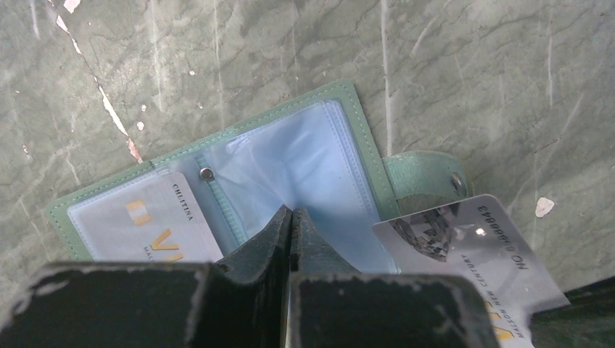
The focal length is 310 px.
Give an estimate of the distance between the card holder at (312,145) and the silver credit card at (471,246). A rough figure will do. Answer in a sentence.
Answer: The straight-line distance between the card holder at (312,145) and the silver credit card at (471,246) is 3 inches.
For this photo, is the point at (71,309) or the point at (468,15) closer to the camera? Answer in a sentence.
Answer: From the camera's viewpoint, the closer of the point at (71,309) and the point at (468,15) is the point at (71,309).
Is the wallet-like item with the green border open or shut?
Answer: It is lying open.
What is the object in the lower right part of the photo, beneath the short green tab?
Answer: A silver-grey plastic card
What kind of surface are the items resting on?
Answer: They are resting on a grey, marble-patterned surface with pale veins.
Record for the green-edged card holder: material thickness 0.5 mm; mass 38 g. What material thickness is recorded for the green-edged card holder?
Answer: 0.5 mm
i need the depth for the point at (423,214)
A rough figure will do. Answer in a sentence.
Answer: From the viewpoint of this photo, the point at (423,214) is 4 inches away.
which of the card holder at (312,145) and the silver credit card at (471,246) does the camera see from farther away
Answer in a sentence.
Answer: Of the card holder at (312,145) and the silver credit card at (471,246), the more distant from the viewpoint is the card holder.
